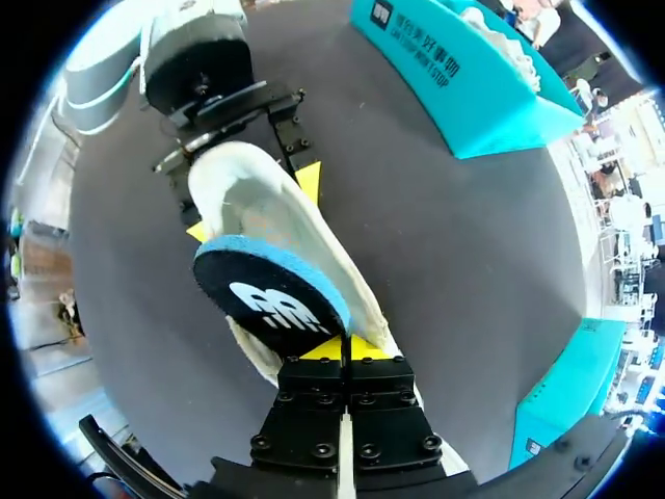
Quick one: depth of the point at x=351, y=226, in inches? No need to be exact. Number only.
8
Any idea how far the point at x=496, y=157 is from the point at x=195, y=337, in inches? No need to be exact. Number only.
18
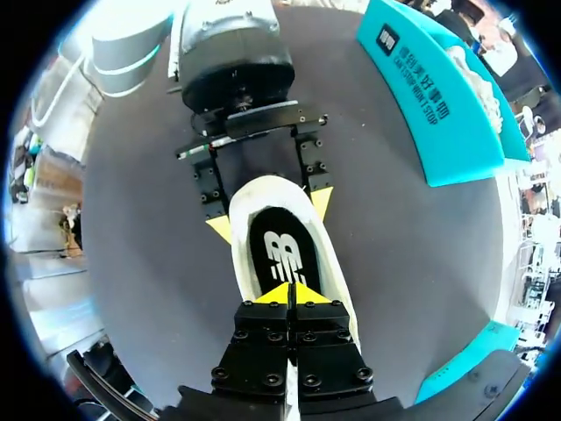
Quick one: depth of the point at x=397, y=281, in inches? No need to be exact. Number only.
8
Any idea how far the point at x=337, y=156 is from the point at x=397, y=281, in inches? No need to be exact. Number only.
7
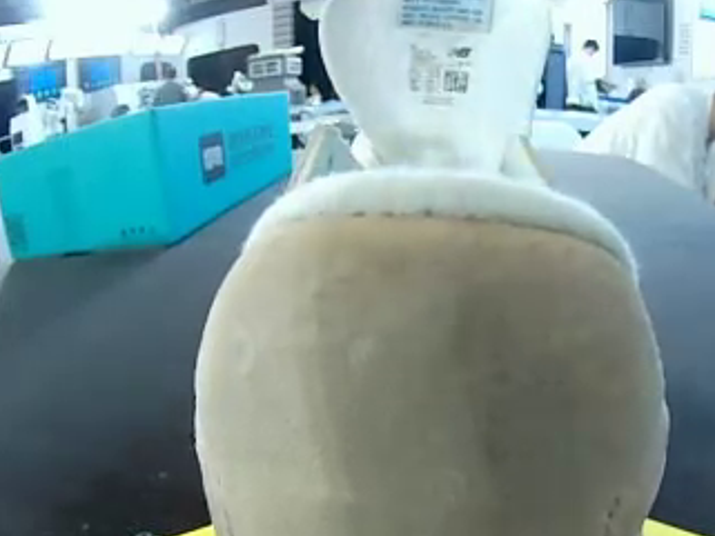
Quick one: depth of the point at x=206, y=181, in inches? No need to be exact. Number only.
20
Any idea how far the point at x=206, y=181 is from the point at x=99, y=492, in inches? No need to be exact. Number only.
16
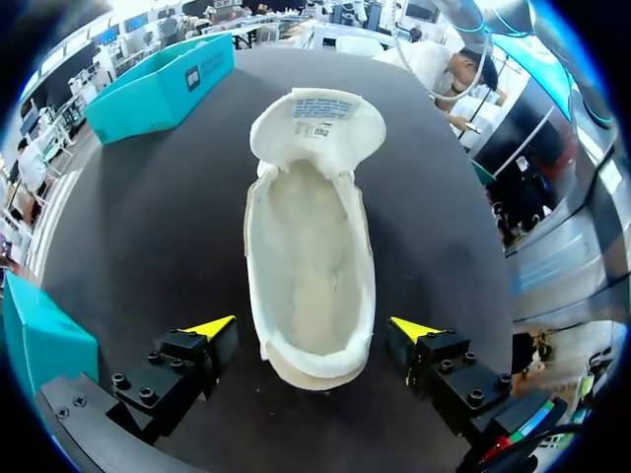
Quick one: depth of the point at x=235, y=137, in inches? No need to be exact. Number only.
12
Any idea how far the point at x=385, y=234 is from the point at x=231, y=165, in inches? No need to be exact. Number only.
9
